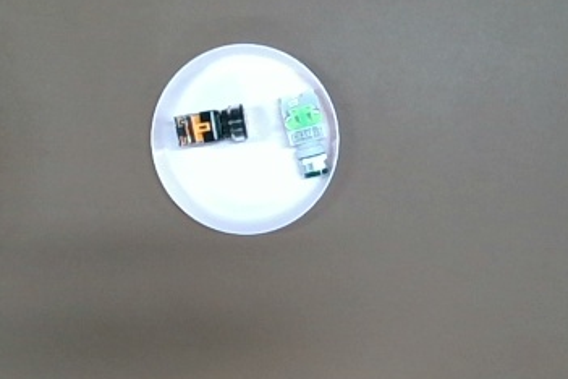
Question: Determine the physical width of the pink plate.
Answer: Approx. 0.184 metres

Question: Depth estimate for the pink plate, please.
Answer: Approx. 0.633 metres

